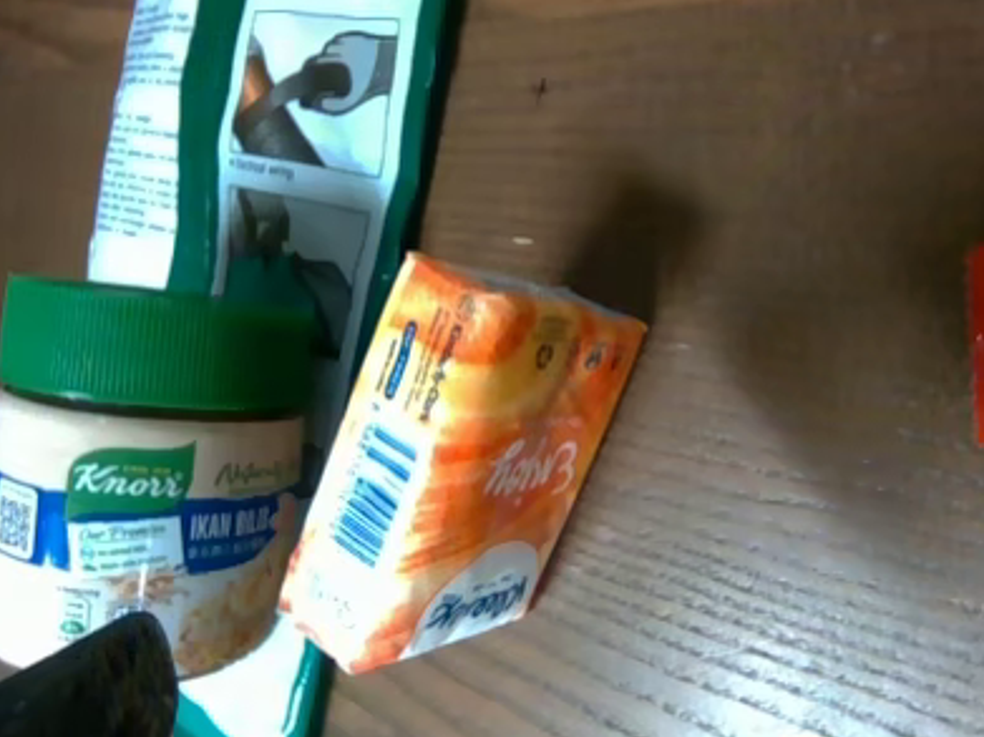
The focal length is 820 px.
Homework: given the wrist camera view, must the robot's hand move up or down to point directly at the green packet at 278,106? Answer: Judging by the wrist camera, the tool tip reaches alignment with the green packet at 278,106 by moving up.
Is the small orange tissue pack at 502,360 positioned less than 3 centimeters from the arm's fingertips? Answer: no
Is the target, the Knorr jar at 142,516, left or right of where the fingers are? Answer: In the photo, the Knorr jar at 142,516 is found to the left of the gripper.
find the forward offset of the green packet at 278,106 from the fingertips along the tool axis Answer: The gripper's remaining advance to be level with the green packet at 278,106 is 15.4 centimeters.
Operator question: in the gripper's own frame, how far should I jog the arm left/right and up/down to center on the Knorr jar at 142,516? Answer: Aligning the claw with the Knorr jar at 142,516 in the tool frame takes 8.8 centimeters to the left and 2.4 centimeters down.
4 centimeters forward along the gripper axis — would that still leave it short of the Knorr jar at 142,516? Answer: yes
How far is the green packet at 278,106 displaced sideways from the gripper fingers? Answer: The side-to-side move that centers the gripper on the green packet at 278,106 is 7.8 centimeters to the left.
